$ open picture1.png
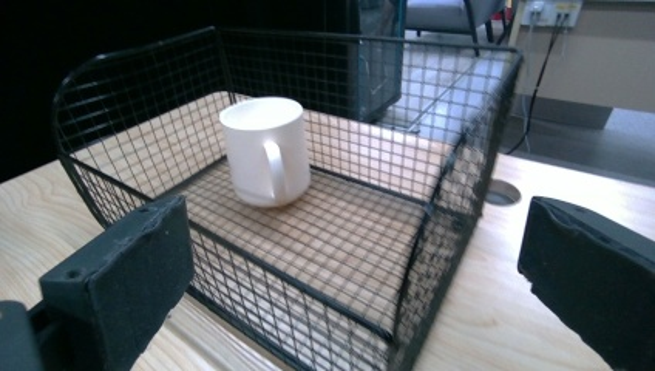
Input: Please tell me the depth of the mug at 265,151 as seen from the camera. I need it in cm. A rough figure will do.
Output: 31
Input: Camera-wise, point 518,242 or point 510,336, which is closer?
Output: point 510,336
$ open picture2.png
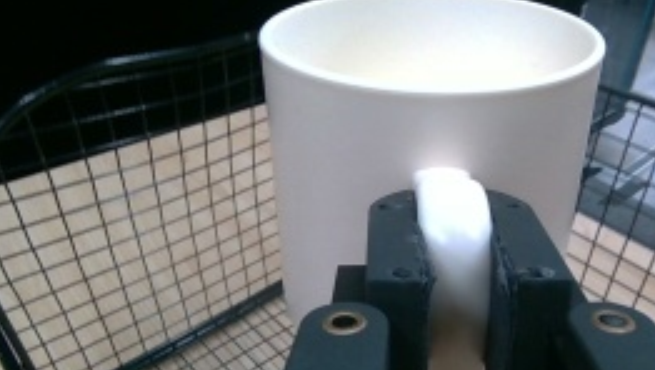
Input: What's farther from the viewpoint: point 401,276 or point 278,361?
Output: point 278,361
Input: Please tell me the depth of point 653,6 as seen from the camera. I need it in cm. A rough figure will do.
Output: 163
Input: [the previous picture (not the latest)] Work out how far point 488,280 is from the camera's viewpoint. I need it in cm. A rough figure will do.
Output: 27
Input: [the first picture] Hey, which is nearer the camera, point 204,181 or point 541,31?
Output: point 204,181
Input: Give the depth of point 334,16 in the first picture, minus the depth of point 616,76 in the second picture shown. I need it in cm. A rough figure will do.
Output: -35
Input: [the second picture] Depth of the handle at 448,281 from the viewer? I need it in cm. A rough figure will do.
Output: 8
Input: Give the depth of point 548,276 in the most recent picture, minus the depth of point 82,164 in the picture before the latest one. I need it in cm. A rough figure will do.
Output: -21
